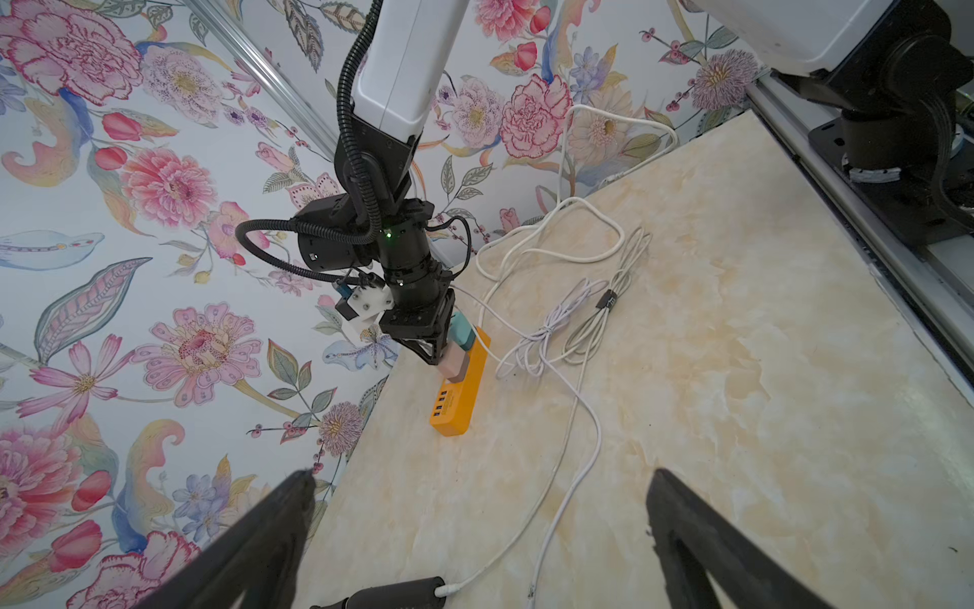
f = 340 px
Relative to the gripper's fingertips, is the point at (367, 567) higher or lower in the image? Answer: Lower.
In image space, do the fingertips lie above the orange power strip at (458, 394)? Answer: No.
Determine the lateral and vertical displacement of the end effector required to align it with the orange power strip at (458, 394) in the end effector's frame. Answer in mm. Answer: 34 millimetres to the left; 243 millimetres down.
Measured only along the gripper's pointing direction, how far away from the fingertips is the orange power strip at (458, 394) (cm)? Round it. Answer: 31 centimetres.
